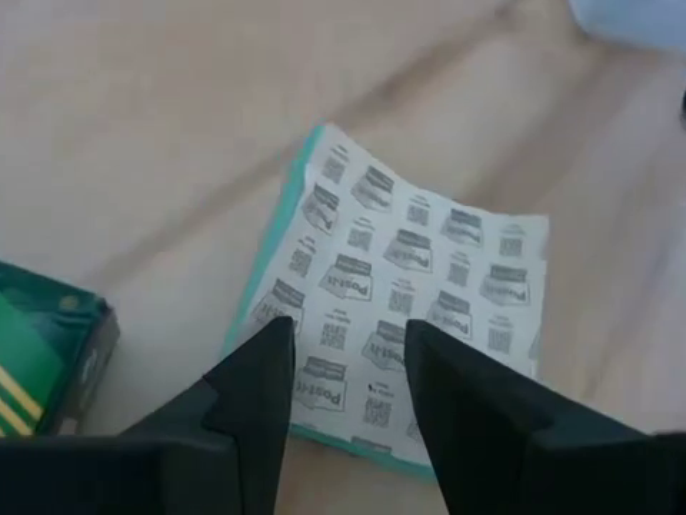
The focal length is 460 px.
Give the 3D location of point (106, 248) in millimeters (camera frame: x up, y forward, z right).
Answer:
(2, 88, -47)

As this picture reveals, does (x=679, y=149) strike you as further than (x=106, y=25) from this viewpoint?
Yes

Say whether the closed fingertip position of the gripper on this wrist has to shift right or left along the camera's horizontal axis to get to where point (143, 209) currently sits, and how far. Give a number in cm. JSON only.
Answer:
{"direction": "left", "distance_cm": 4.3}

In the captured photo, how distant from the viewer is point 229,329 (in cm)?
9.0

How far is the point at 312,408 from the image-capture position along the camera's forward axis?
9.5 cm

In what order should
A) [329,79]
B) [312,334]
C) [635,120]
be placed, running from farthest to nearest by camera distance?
[635,120]
[329,79]
[312,334]

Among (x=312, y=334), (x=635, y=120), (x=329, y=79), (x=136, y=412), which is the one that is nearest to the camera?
(x=136, y=412)

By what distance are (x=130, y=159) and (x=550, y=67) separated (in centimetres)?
13.7

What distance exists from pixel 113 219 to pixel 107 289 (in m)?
0.01

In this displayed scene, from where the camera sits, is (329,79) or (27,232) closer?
(27,232)

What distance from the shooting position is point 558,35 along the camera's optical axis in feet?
0.55

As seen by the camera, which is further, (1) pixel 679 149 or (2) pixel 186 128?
(1) pixel 679 149

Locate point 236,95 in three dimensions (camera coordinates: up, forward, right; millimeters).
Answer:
(39, 111, -26)

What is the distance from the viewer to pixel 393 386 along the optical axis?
10.2 centimetres

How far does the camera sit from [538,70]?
0.511 ft

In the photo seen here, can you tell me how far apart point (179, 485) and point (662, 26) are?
236mm

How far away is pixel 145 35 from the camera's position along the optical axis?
4.23 inches

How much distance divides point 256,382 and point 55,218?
0.05 metres

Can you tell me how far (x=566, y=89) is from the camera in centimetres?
15.8

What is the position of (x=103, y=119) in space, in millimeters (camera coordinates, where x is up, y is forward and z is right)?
(30, 97, -52)

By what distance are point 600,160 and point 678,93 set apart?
0.197 feet

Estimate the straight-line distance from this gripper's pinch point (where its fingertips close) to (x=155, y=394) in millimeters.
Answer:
46

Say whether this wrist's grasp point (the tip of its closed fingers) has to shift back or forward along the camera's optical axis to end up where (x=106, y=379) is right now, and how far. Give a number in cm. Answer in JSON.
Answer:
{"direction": "back", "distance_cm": 3.1}

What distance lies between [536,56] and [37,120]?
0.15 metres

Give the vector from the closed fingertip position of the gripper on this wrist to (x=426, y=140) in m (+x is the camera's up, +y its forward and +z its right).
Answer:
(0.052, 0.018, 0.021)

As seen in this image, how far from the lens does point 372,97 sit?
126mm

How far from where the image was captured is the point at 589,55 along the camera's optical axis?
0.557 feet
